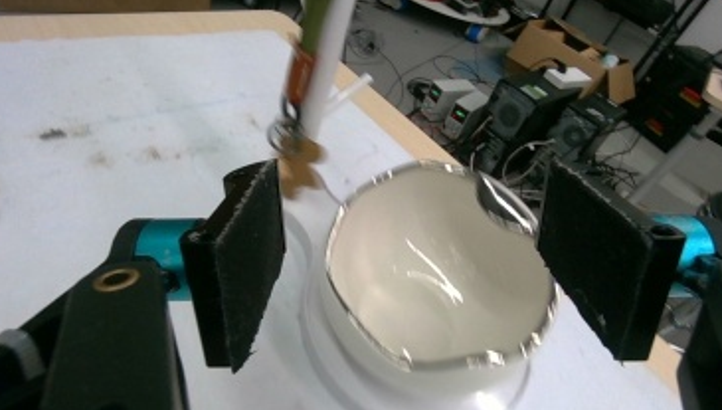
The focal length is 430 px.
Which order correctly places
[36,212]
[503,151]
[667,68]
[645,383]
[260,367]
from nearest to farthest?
[260,367], [36,212], [645,383], [503,151], [667,68]

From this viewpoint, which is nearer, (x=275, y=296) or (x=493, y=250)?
(x=493, y=250)

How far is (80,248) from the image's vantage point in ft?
0.911

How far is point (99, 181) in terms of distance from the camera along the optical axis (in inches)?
12.60

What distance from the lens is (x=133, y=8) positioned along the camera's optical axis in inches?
68.84

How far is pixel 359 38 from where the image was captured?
232.3 cm

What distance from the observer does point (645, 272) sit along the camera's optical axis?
6.9cm

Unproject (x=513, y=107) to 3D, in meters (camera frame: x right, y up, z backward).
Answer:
(0.536, 0.340, -1.494)

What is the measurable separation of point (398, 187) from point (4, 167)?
0.896 ft

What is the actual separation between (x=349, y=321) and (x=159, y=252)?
5.71 inches

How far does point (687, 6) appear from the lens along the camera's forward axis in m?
2.374

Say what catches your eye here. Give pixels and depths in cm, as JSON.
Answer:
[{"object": "upright post", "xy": [323, 66], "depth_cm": 25.9}, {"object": "glossy white bowl", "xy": [434, 264], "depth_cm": 29.9}]

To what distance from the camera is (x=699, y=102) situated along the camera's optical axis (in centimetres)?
224.8

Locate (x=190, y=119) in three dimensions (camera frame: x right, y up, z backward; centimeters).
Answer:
(-15.4, 7.7, -39.8)

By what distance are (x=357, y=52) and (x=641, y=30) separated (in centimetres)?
188.0

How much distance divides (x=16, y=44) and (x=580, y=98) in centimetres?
170.4

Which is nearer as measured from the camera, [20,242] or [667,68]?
[20,242]

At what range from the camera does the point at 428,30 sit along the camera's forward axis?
269.3 centimetres
